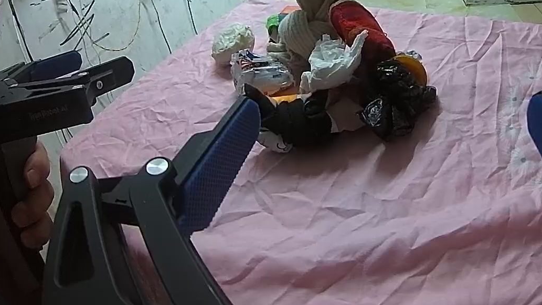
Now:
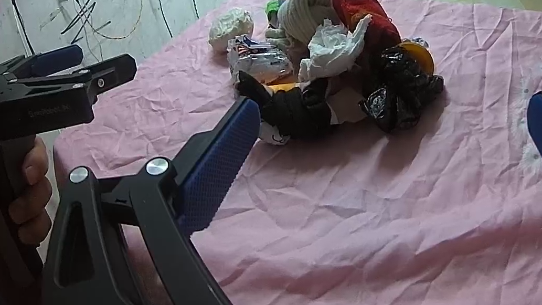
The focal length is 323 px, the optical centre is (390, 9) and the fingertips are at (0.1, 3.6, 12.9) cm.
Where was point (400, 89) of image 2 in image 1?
[395, 99]
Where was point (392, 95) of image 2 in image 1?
[388, 105]
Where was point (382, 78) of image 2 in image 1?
[378, 89]
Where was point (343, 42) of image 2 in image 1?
[341, 56]
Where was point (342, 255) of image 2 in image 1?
[344, 252]
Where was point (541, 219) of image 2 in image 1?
[528, 216]
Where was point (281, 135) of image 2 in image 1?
[285, 143]
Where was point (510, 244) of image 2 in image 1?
[499, 240]
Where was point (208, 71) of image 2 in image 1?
[211, 83]
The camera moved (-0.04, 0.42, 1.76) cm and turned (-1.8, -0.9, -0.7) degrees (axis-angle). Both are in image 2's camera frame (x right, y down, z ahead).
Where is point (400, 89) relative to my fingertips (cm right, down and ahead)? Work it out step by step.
In image 1: (395, 99)
Lens distortion: small
Without the rotation = (395, 99) rotated by (1.8, 0.9, 0.7) degrees = (399, 88)
Parallax in x = 399 − 400 = -1 px, too small to triangulate
Depth ≈ 22.9 cm
Right of the camera = (x − centre x) × depth ÷ focal length = (400 − 390) × 22.9 ÷ 323 = 0.7 cm
Down from the camera = (y − centre y) × depth ÷ focal length = (89 − 9) × 22.9 ÷ 323 = 5.7 cm
Offset = (right, down, depth) − fingertips = (0.7, 5.7, 22.9) − (0.1, 3.6, 12.9) = (0.6, 2.1, 10.0) cm
Is that point where the fingertips would close? no
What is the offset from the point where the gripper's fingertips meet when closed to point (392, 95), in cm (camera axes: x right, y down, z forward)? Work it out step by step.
In image 1: (388, 105)
Lens distortion: small
Without the rotation = (388, 105) rotated by (1.8, 0.9, 0.7) degrees = (392, 94)
Parallax in y = 94 − 95 = -1 px, too small to triangulate
Depth ≈ 22.0 cm
Right of the camera = (x − centre x) × depth ÷ focal length = (392 − 390) × 22.0 ÷ 323 = 0.1 cm
Down from the camera = (y − centre y) × depth ÷ focal length = (95 − 9) × 22.0 ÷ 323 = 5.9 cm
Offset = (right, down, depth) − fingertips = (0.1, 5.9, 22.0) − (0.1, 3.6, 12.9) = (0.0, 2.3, 9.1) cm
Is that point where the fingertips would close? no
